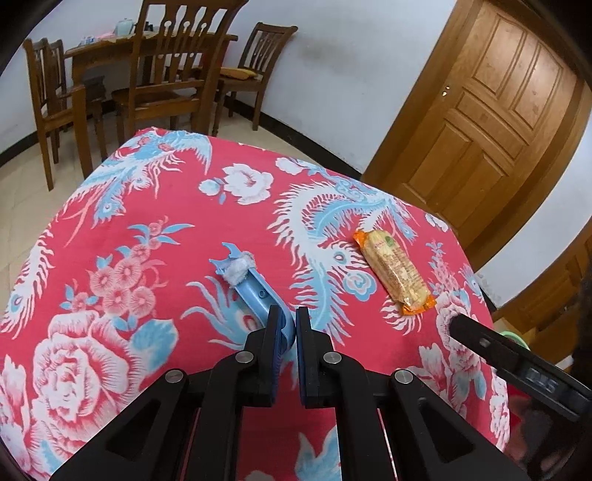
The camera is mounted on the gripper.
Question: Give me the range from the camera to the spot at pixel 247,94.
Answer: 156.7 cm

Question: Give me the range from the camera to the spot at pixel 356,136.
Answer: 127.5 cm

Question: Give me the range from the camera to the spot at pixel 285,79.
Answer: 132.7 cm

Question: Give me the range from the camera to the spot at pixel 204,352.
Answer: 12.3 cm

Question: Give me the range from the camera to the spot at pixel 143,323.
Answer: 11.8 cm

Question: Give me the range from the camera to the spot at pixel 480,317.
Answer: 23.7 cm

